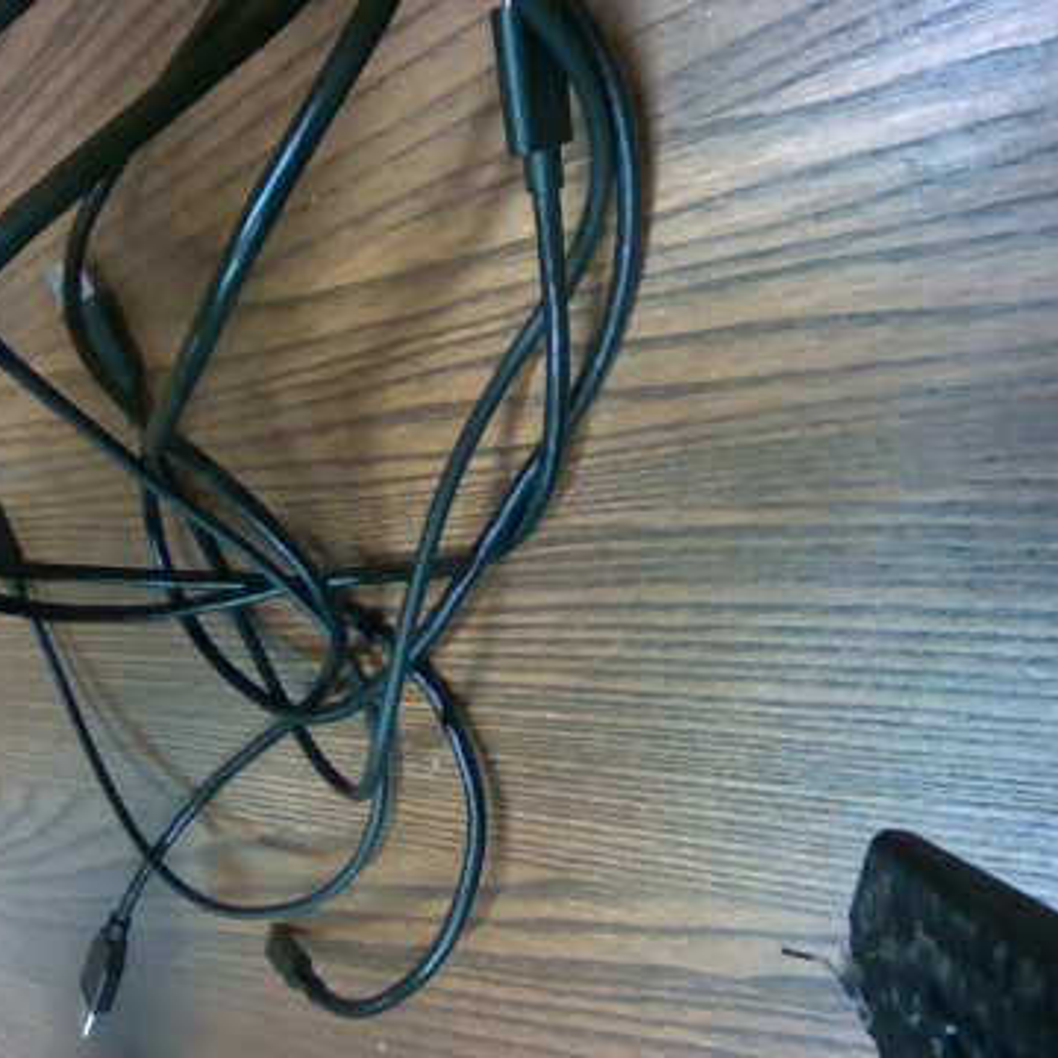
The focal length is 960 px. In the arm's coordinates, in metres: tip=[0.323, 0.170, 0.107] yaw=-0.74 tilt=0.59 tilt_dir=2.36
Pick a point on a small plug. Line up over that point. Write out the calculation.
Small plug: at (101, 974)
Going straight down, the gripper lands at: (738, 510)
Gap right in the picture ~ -0.230 m
Gap up in the picture ~ -0.267 m
Picture right, in the arm's axes = (cos(yaw), sin(yaw)) = (cos(-0.74), sin(-0.74)) = (0.738, -0.674)
Picture up, in the arm's axes = (-sin(yaw), cos(yaw)) = (0.674, 0.738)
Move = gap right * picture right + gap up * picture up = -0.230 * (0.738, -0.674) + (-0.267) * (0.674, 0.738) = (-0.350, -0.042) m
New position = tip + move = (0.323, 0.170) + (-0.350, -0.042) = (-0.027, 0.128) m
Distance to move = sqrt((-0.350)**2 + (-0.042)**2) = 0.353 m
Lined up before the move (within 0.02 m)? 0.353 >= 0.02, so no
